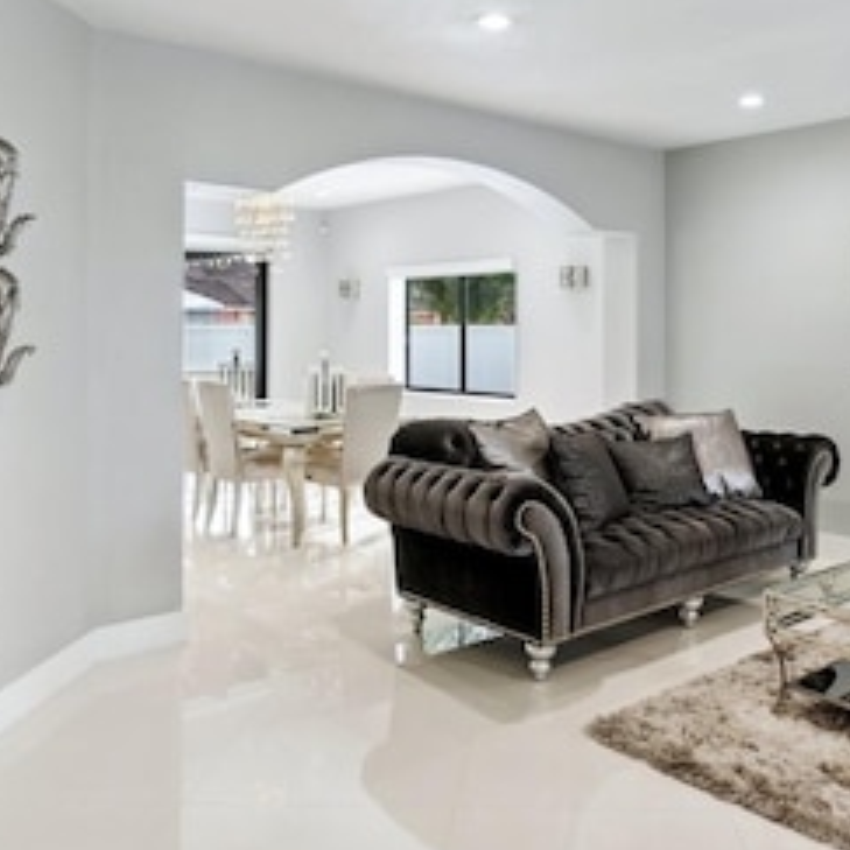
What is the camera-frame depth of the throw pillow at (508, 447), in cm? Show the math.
Opposite edges: (468, 429), (549, 429)
True size across the view ≈ 36.3 cm
Apparent size = 549 - 468 = 81 px
Focal length ≈ 920 px
Distance = focal length · true size / apparent size = 920 · 36.3 / 81 = 412.3 cm
